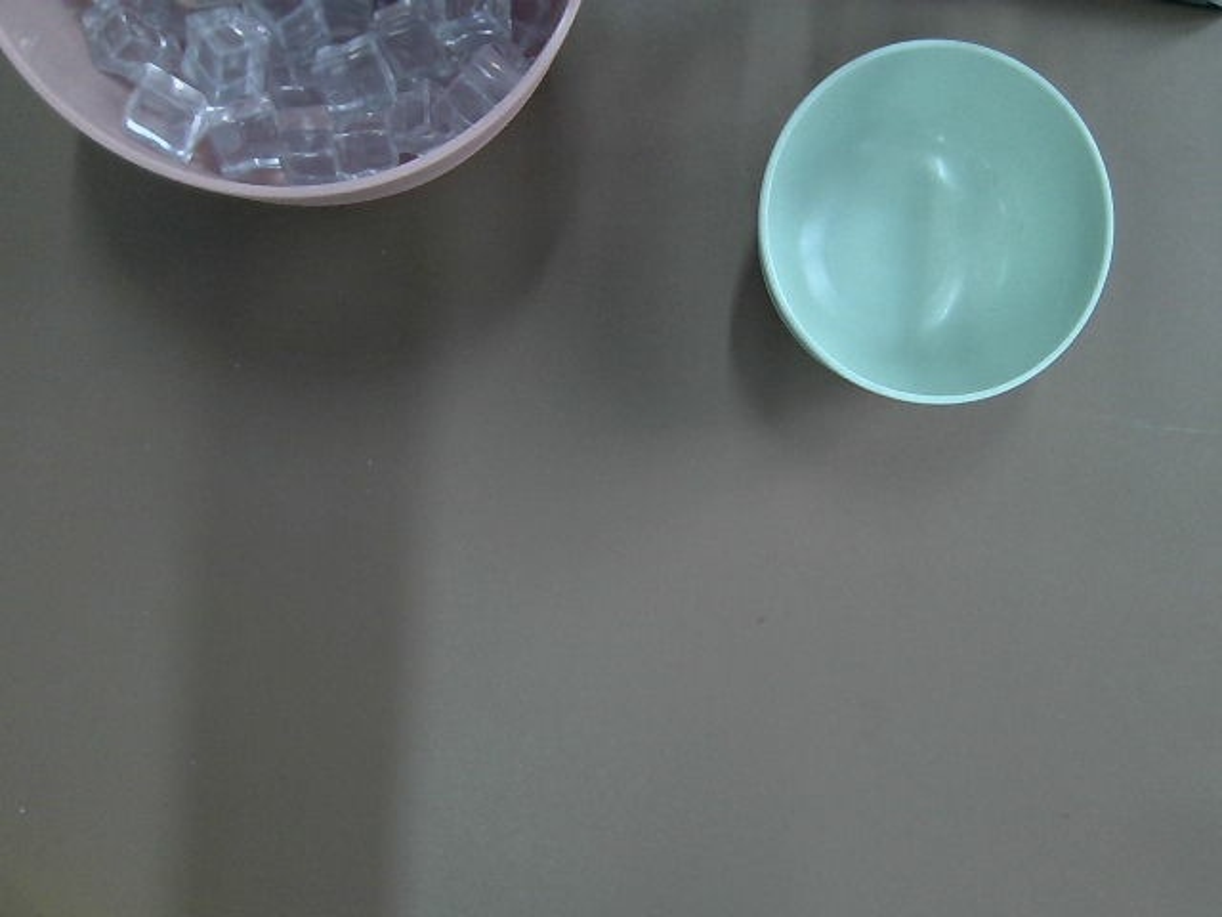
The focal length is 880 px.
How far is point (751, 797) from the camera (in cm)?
38.2
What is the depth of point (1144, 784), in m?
0.40
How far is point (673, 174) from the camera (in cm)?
37.6
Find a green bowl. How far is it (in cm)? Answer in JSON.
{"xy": [936, 201], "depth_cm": 37.5}
